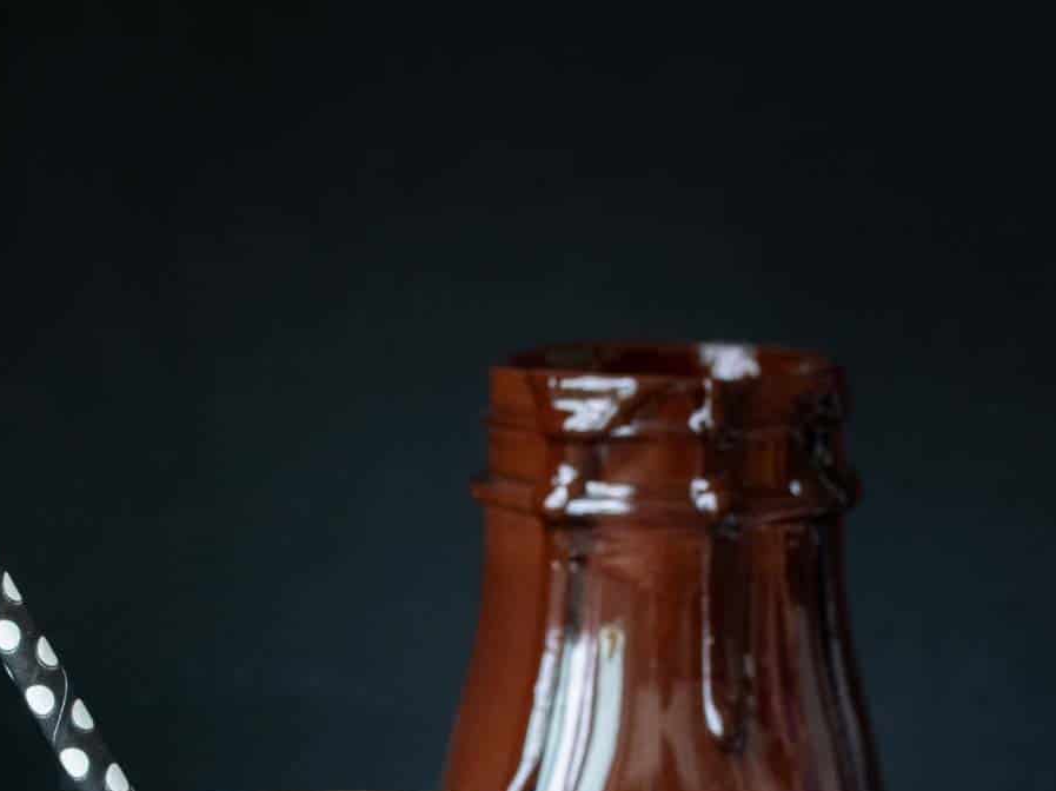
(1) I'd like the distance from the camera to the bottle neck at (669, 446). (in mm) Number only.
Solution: 743
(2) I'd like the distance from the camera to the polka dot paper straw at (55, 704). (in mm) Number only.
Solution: 657
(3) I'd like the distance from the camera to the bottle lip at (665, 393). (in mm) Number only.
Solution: 739
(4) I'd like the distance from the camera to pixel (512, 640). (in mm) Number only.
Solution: 777
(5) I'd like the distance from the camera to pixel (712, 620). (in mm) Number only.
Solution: 754
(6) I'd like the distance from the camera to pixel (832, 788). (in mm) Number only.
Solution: 769
